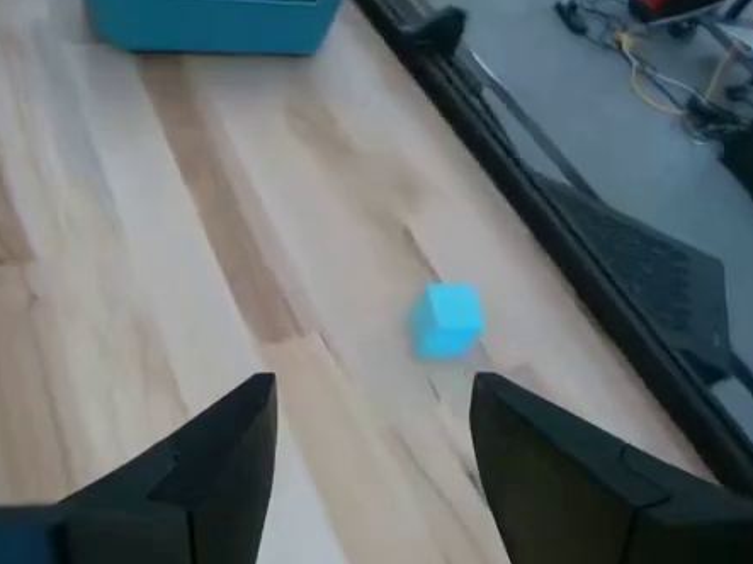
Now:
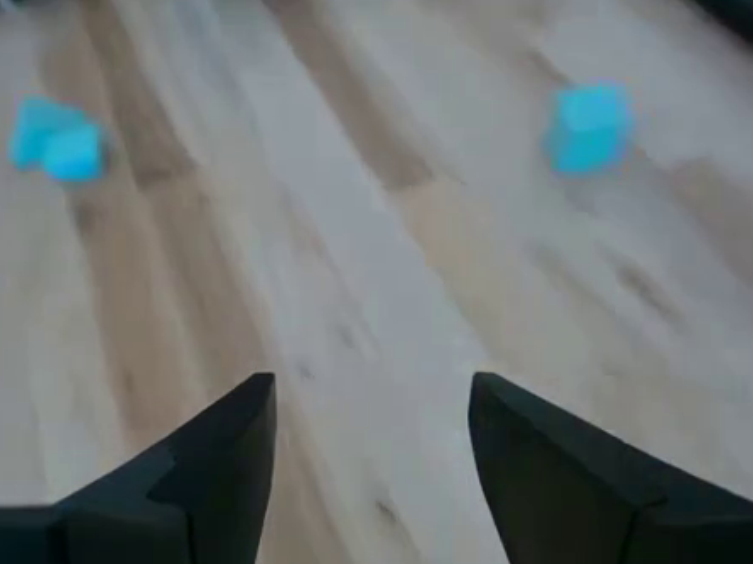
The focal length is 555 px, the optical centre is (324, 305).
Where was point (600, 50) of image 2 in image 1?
[457, 244]
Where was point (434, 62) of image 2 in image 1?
[314, 212]
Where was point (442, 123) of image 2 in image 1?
[316, 278]
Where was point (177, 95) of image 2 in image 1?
[25, 166]
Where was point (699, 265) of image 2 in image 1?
hidden
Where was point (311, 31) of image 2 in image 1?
[195, 142]
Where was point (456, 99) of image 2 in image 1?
[331, 256]
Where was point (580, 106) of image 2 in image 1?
[446, 302]
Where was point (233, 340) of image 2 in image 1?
[45, 495]
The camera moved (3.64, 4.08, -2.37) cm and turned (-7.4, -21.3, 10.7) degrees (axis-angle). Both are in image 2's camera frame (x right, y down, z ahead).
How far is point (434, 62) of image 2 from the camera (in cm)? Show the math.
Match in image 1: (314, 212)
Lens distortion: small
Without the rotation = (314, 212) rotated by (7.4, 21.3, -10.7) degrees = (504, 111)
Disparity in x = 504 - 434 = 70 px
Pixels from centre = 504 - 324 = 180 px
Depth = (focal length · move right - pixels from centre · move ahead) / disparity = (555 · 3.64 - 180 · (-2.37)) / 70 = (2020.2 - (-426.6)) / 70 = 2446.8 / 70 = 35.0 cm
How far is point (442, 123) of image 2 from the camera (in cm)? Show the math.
Match in image 1: (316, 278)
Lens distortion: small
Without the rotation = (316, 278) rotated by (7.4, 21.3, -10.7) degrees = (519, 182)
Disparity in x = 519 - 442 = 77 px
Pixels from centre = 519 - 324 = 195 px
Depth = (focal length · move right - pixels from centre · move ahead) / disparity = (555 · 3.64 - 195 · (-2.37)) / 77 = (2020.2 - (-462.15)) / 77 = 2482.35 / 77 = 32.2 cm
